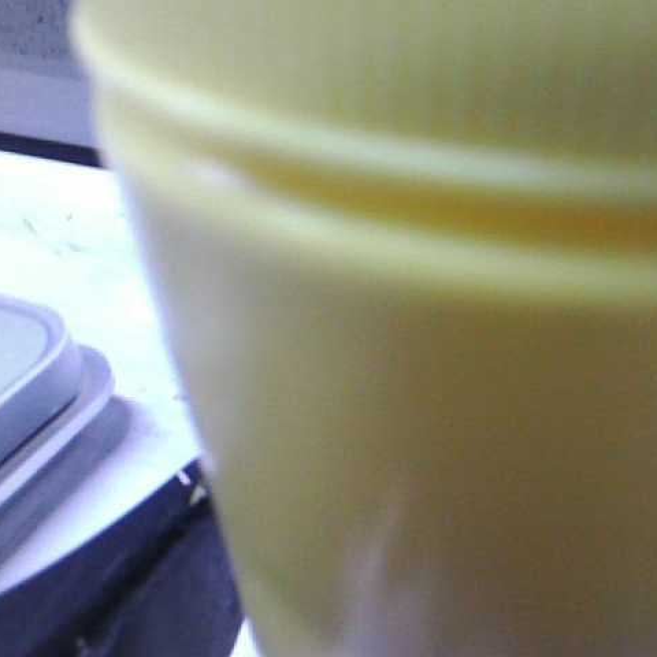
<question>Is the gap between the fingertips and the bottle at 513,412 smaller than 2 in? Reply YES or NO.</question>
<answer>YES</answer>
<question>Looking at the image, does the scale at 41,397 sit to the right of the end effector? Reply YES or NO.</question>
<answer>NO</answer>
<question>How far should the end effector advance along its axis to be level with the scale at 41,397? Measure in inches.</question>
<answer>2.4 in</answer>
